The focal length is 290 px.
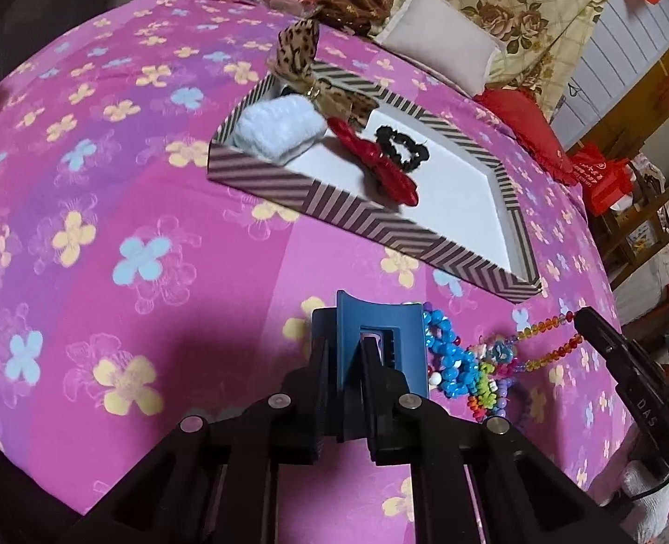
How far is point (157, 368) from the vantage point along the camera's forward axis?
0.129m

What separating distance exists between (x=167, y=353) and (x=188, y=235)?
0.078 metres

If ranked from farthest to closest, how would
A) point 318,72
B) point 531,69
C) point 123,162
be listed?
1. point 531,69
2. point 318,72
3. point 123,162

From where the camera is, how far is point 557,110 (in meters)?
0.850

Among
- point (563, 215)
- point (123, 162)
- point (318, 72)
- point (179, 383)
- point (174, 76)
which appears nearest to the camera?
point (179, 383)

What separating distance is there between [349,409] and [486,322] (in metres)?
0.195

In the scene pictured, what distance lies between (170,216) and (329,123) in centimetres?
15.7

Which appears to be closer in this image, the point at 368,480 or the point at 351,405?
the point at 351,405

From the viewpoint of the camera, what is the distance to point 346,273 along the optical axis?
204mm

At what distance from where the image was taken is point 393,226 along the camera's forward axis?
204 millimetres

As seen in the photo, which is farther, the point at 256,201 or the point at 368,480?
the point at 256,201

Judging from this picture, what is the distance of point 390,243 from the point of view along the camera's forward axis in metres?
0.222

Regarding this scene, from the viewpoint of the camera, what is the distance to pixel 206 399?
133mm

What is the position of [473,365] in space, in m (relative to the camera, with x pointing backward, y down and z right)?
(-0.193, 0.072, 0.107)

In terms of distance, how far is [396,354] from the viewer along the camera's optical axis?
0.392ft

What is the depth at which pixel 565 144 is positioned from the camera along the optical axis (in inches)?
38.38

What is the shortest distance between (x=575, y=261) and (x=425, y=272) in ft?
1.487

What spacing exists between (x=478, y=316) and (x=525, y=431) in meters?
0.129

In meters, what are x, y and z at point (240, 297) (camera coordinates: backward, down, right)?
(-0.167, 0.015, -0.057)

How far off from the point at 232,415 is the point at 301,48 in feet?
0.983

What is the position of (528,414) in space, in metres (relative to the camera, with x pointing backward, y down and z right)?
(-0.208, 0.141, 0.190)

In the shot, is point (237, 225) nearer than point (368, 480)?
No

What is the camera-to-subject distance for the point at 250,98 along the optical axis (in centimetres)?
20.6
